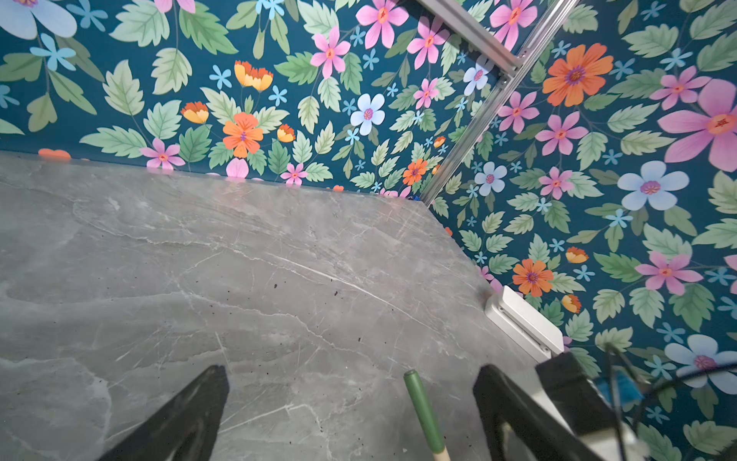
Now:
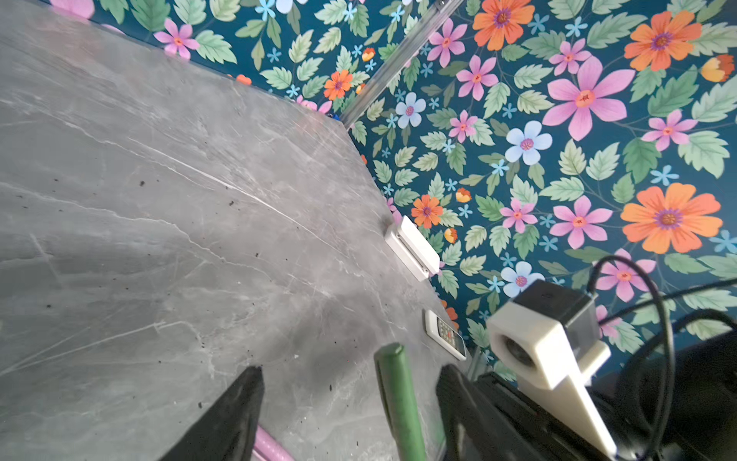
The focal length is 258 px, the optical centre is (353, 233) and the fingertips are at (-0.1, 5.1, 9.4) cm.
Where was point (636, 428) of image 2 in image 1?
out of view
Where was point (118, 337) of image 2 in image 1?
[262, 416]
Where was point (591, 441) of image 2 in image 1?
out of view
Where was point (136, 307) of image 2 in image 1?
[273, 390]
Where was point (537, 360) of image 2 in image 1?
out of view
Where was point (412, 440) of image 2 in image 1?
out of view
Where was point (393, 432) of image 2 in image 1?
out of view
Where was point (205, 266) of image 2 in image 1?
[320, 352]
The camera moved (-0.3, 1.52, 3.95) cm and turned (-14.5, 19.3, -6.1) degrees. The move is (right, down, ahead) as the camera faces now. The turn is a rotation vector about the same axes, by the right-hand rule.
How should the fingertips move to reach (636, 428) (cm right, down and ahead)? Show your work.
Same point in image 1: out of view, so can't triangulate
Depth ~ 16.8 cm
Right of the camera ~ 18.5 cm
Down from the camera ~ 11.8 cm
From the fingertips = (right, down, depth) - fingertips = (18.5, 11.8, 16.8) - (-0.1, 5.1, 9.4) = (18.6, 6.7, 7.4) cm
Between the fingers? no
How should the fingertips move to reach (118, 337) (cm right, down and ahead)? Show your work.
Same point in image 1: (262, 416)
Lens distortion: small
Corrected for the turn = (262, 416) rotated by (14.5, -19.3, 6.1) degrees = (151, 341)
Disparity in x = 151 - 118 = 33 px
Pixels from centre = 151 - 353 = -202 px
Depth = (focal length * move right - pixels from centre * move ahead) / disparity = (258 * (-0.3) - (-202) * 3.95) / 33 = (-77.4 - (-797.9)) / 33 = 720.5 / 33 = 21.8 cm
Right of the camera ~ -19.9 cm
Down from the camera ~ 8.2 cm
From the fingertips = (right, down, depth) - fingertips = (-19.9, 8.2, 21.8) - (-0.1, 5.1, 9.4) = (-19.8, 3.1, 12.4) cm
Between the fingers? no
